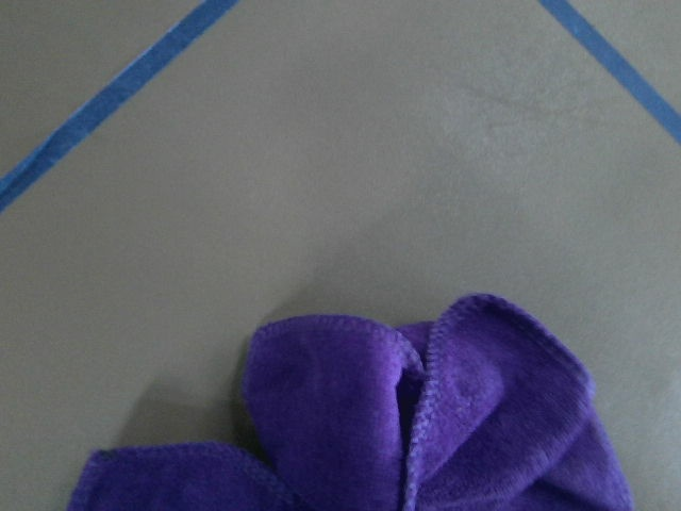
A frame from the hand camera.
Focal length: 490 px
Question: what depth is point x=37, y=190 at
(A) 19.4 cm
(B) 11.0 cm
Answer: (A)

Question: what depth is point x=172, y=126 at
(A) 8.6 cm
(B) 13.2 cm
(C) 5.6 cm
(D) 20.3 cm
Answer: (D)

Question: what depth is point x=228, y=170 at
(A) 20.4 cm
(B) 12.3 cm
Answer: (A)

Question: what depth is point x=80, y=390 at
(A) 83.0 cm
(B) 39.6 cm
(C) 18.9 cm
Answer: (C)

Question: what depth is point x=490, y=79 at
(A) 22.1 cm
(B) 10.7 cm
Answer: (A)

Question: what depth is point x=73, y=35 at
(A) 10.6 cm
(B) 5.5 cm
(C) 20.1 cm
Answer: (C)

